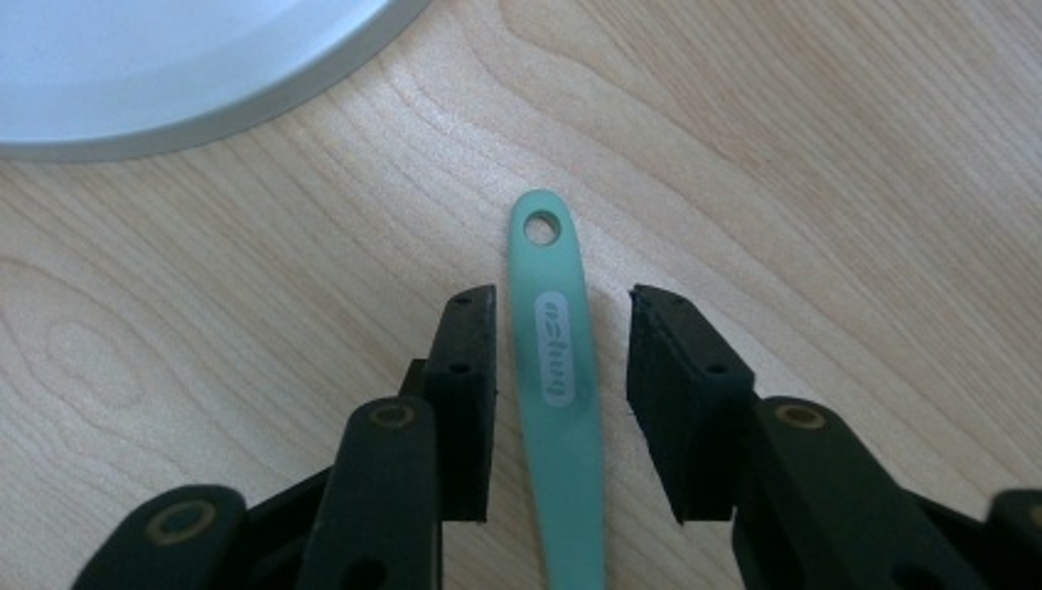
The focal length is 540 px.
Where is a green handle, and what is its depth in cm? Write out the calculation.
Location: (559, 369)
Opposite edges: (520, 394), (596, 387)
Size in pixels = √((596 − 520)² + (394 − 387)²) = 76 px
Actual size ≈ 1.7 cm
Distance from the camera = focal length × actual size ÷ size in pixels = 540 × 1.7 ÷ 76 = 12.1 cm
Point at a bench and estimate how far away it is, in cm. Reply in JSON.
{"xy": [797, 148], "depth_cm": 12.7}
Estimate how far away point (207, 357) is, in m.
0.119
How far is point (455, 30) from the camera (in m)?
0.123
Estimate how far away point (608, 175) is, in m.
0.124
